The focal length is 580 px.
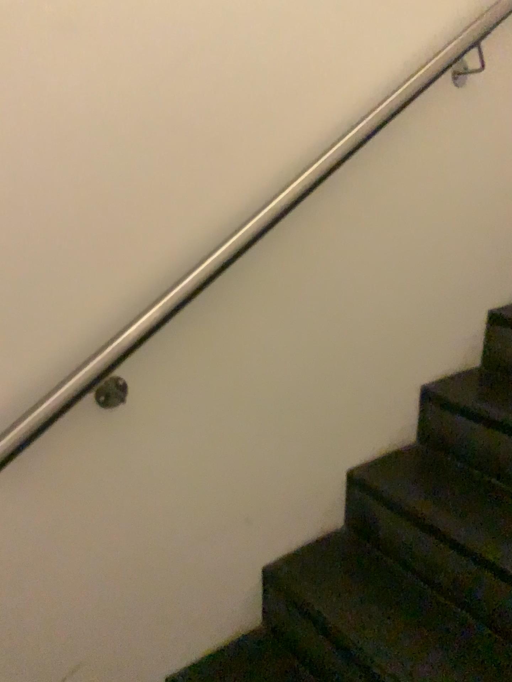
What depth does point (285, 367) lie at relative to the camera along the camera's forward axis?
4.13 ft

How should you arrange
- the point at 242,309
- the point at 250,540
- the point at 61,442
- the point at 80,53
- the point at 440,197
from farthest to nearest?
the point at 440,197
the point at 250,540
the point at 242,309
the point at 61,442
the point at 80,53

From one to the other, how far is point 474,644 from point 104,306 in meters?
0.99

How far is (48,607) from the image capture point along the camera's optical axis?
105cm

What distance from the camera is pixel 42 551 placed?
102 cm

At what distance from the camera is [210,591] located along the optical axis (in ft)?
4.28

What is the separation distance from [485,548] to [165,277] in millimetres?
856

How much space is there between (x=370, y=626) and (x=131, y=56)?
1171 mm

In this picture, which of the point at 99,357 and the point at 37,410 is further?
the point at 99,357

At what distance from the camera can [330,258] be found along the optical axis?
1267mm

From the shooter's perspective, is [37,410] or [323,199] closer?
[37,410]

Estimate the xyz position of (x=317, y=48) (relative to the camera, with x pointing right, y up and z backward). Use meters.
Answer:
(0.12, 0.54, -1.10)

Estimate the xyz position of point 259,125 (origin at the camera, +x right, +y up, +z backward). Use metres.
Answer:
(0.01, 0.38, -1.07)

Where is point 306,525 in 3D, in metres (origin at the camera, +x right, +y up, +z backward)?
(0.13, -0.48, -1.45)

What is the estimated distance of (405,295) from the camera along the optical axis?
1469 mm

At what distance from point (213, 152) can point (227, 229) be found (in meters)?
0.14

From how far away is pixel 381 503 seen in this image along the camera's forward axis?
141 cm

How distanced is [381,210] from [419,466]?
0.67m

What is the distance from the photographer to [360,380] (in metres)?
1.44

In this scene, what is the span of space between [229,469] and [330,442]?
12.1 inches

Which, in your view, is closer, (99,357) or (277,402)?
(99,357)

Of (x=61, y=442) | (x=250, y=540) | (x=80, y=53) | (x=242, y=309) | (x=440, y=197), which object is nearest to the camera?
(x=80, y=53)

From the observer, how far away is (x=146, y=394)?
106cm
